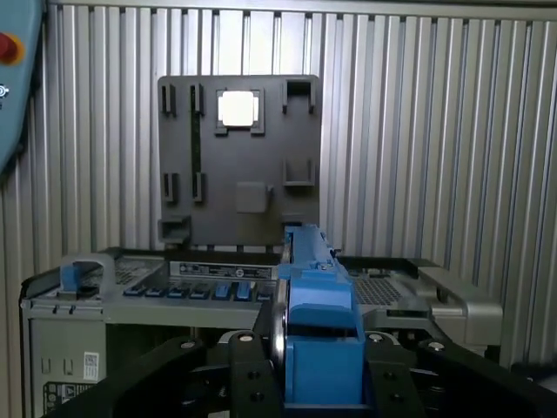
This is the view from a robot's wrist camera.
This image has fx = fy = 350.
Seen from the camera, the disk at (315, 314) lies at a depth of 105 mm.
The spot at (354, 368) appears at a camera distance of 101 mm.
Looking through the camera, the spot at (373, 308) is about 307 mm away.
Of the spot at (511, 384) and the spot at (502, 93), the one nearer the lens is the spot at (511, 384).
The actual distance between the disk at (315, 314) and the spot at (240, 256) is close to 345 mm.
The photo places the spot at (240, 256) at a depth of 444 mm.
